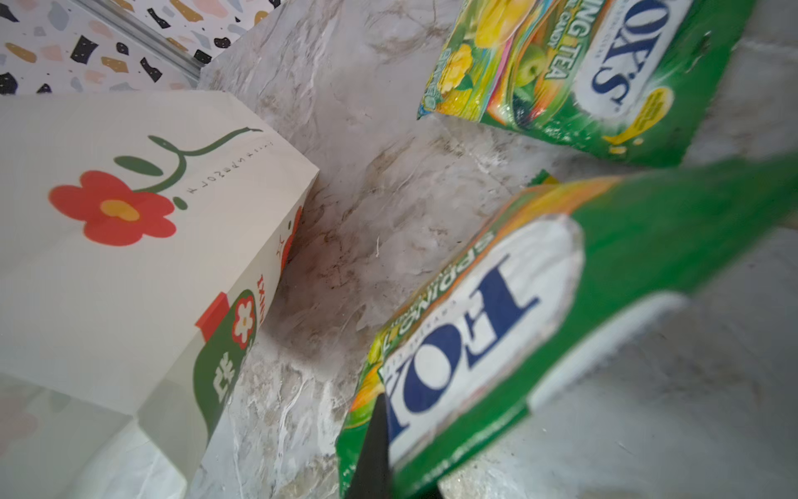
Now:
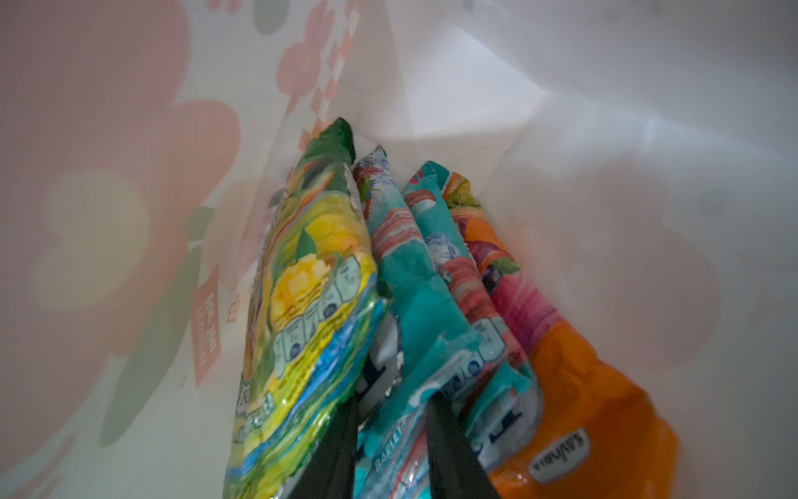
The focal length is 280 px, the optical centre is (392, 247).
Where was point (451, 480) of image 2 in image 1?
on the gripper
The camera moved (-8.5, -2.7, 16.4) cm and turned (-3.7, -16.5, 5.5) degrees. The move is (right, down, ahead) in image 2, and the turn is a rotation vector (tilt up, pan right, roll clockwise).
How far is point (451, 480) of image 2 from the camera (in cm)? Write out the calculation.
In image 1: it moves with the camera, so can't triangulate
Depth by eye ≈ 6.2 cm
